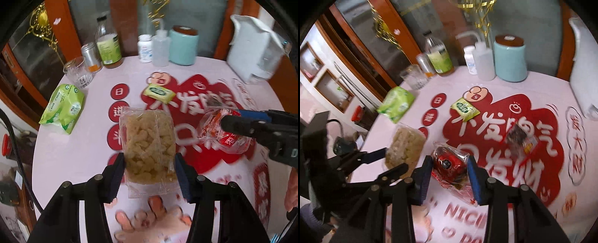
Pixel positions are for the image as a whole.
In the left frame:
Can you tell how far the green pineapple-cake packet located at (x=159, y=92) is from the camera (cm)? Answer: 27.4 centimetres
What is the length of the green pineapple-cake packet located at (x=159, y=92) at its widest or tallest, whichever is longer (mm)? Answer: 73 millimetres
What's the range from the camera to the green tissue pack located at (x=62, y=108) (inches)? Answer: 9.4 inches
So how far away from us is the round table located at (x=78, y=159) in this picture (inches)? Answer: 8.7 inches
